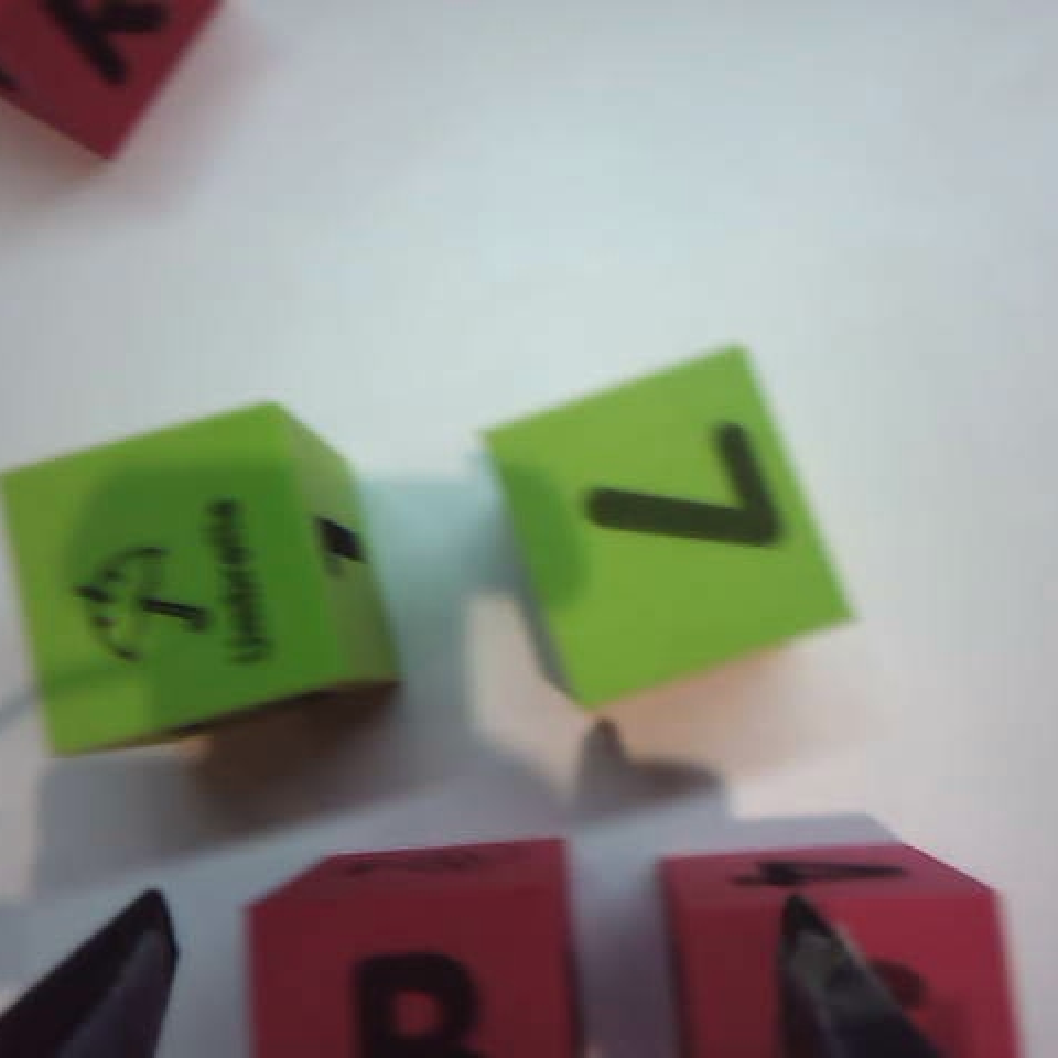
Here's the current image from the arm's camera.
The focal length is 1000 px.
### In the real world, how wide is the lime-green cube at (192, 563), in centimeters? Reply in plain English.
It measures about 6.4 cm.

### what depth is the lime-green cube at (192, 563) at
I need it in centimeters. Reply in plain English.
Its depth is about 17.1 cm.

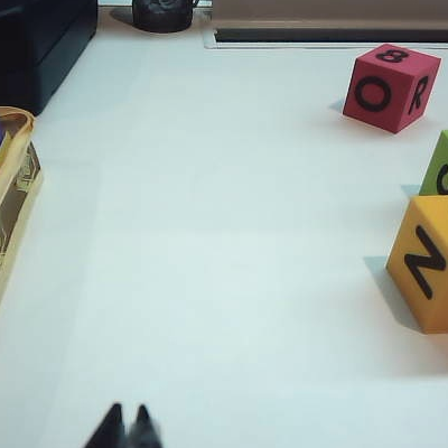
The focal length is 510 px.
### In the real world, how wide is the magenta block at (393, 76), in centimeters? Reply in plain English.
It measures about 6.6 cm.

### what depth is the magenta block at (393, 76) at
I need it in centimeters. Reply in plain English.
Its depth is about 40.2 cm.

